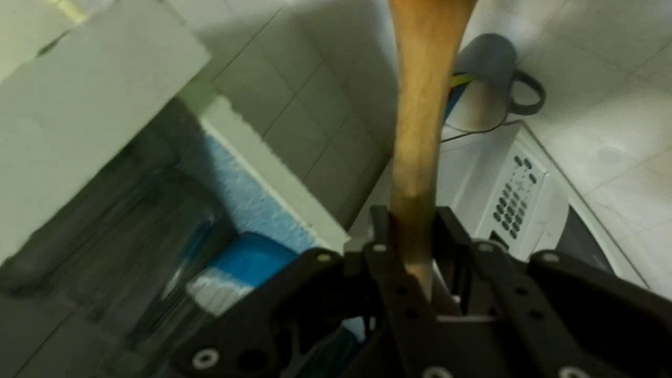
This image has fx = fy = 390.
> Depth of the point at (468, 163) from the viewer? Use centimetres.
56.8 centimetres
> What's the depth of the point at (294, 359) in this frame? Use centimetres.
10.3 centimetres
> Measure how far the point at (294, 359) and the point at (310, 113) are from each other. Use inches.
22.5 inches
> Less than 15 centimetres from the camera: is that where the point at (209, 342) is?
yes
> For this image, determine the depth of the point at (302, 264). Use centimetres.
11.6 centimetres
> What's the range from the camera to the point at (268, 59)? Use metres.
0.581 metres
